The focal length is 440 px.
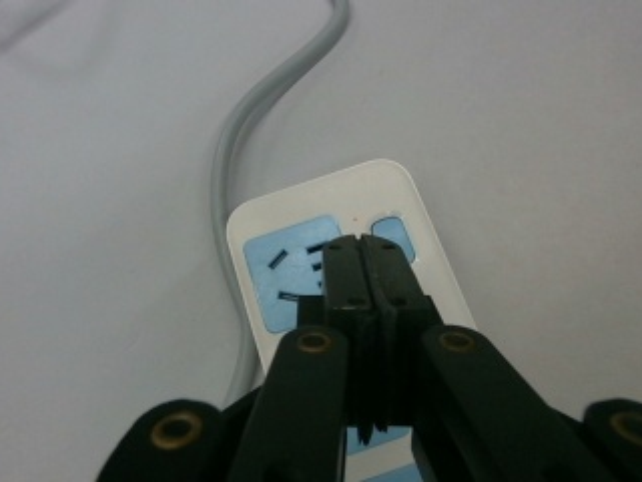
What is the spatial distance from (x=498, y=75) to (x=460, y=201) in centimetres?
6.8

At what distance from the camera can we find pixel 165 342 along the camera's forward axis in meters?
0.176

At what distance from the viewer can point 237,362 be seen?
0.171 m

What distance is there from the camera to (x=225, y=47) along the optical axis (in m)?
0.217

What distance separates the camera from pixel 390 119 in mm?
201

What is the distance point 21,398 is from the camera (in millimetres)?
173

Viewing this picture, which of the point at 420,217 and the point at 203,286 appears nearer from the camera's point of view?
the point at 420,217

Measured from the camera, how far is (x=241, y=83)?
0.210 metres

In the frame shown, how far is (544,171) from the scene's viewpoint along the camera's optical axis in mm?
189

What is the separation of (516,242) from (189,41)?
0.184 metres

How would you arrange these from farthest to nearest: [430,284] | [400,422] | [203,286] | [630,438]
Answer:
[203,286], [430,284], [400,422], [630,438]

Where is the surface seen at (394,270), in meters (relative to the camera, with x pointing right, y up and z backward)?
(0.016, -0.006, -0.095)

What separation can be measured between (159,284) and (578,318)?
171mm

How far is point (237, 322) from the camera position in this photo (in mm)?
177

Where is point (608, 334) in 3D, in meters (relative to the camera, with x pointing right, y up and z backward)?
(0.112, -0.036, -0.168)

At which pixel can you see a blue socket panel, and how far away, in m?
(285,274), 0.151 m

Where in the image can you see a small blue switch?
[390, 231]

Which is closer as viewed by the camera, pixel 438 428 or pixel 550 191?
pixel 438 428

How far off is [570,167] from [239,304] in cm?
15.4
